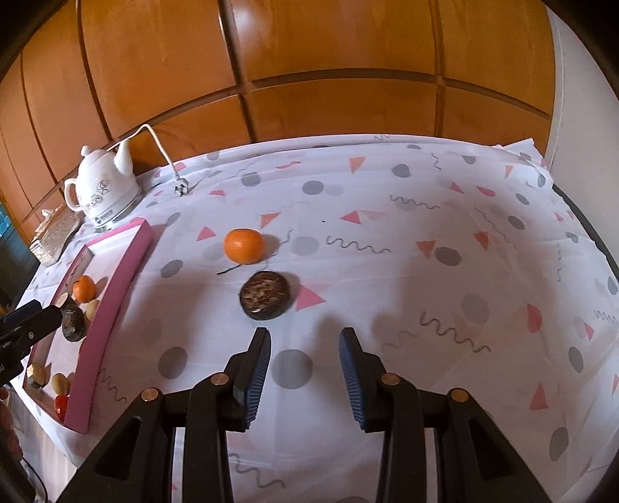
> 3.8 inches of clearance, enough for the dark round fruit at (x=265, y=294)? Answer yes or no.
Yes.
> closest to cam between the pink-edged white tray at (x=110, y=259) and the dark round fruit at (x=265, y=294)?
The dark round fruit.
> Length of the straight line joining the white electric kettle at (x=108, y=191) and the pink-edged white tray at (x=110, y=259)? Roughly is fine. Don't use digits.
Seven inches.
